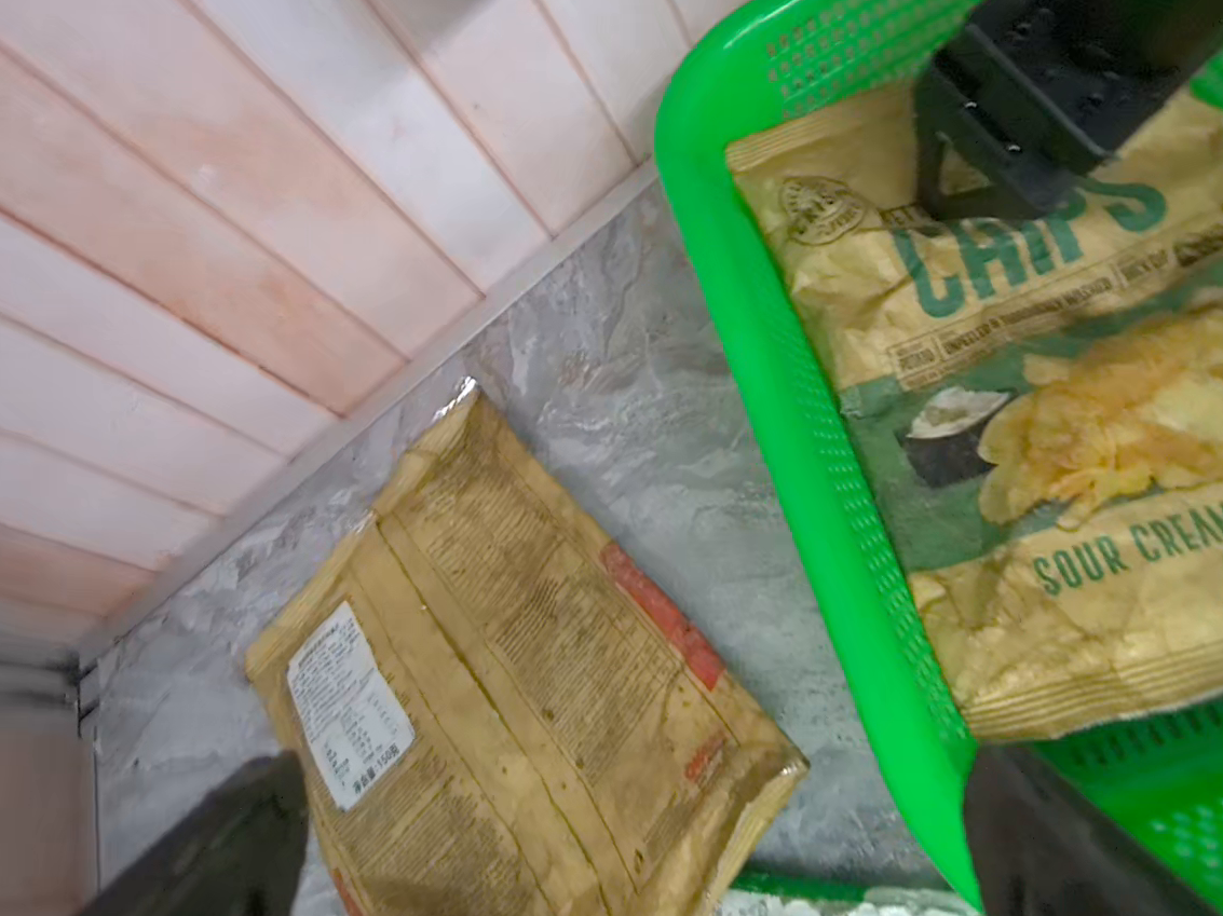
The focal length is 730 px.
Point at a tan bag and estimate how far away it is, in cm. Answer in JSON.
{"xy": [549, 770], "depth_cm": 33.2}
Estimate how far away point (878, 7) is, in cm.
34.6
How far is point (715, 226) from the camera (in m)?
0.307
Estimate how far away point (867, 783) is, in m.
0.286
